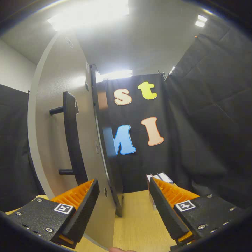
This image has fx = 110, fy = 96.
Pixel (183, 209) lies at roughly 5 cm from the camera.
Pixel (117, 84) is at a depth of 135 cm.
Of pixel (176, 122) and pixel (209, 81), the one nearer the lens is pixel (209, 81).
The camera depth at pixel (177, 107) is 109 cm.
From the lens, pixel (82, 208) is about 7 cm away.
